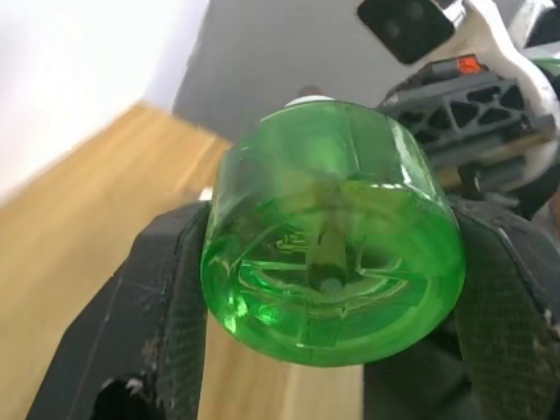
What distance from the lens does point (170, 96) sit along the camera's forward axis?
29.70 inches

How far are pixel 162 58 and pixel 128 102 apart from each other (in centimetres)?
10.0

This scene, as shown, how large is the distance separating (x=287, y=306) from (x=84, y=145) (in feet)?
1.434

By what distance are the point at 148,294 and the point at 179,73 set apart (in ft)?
2.331

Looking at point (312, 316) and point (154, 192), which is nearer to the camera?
point (312, 316)

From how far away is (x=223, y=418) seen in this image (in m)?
0.314

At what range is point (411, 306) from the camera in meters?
0.089

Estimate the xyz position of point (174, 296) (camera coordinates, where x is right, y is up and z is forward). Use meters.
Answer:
(-0.014, -0.011, 0.069)

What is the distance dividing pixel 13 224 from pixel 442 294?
1.142ft

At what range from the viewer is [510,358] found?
0.071 m

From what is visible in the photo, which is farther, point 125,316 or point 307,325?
point 307,325

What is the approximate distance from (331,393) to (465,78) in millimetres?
243

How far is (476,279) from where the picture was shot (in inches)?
3.28

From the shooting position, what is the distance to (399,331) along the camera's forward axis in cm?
9.2

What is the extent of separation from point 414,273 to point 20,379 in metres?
0.264

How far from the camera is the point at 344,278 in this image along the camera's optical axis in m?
0.088

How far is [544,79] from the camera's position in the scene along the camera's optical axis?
19.3 cm

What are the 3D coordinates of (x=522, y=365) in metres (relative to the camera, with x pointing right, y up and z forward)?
(0.031, -0.020, 0.068)

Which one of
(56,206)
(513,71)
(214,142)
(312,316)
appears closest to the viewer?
(312,316)

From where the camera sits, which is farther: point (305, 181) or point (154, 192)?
point (154, 192)

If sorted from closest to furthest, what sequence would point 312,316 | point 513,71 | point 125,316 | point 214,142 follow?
1. point 125,316
2. point 312,316
3. point 513,71
4. point 214,142

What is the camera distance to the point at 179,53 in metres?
0.698

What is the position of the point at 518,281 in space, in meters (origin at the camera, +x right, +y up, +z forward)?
(0.031, -0.009, 0.069)
